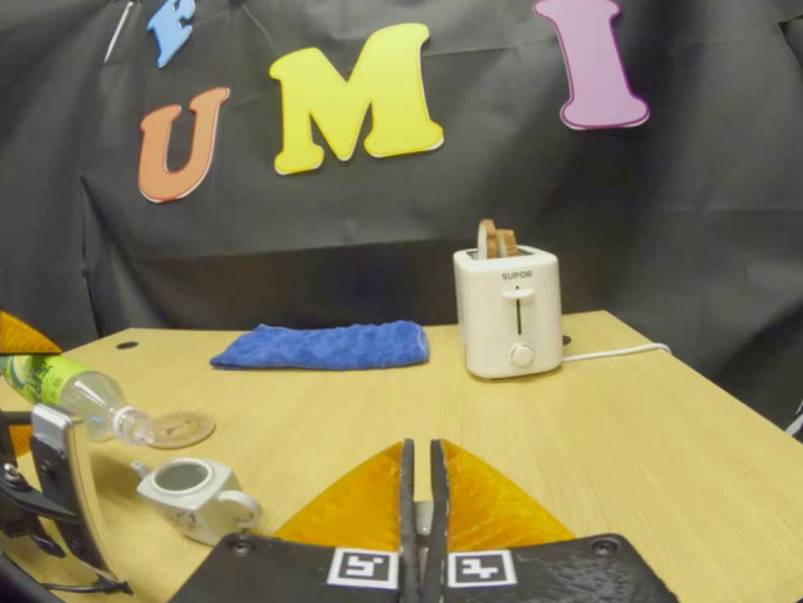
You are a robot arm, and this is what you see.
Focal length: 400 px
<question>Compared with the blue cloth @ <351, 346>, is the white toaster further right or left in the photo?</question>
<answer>right</answer>
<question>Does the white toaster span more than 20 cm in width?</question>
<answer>no</answer>
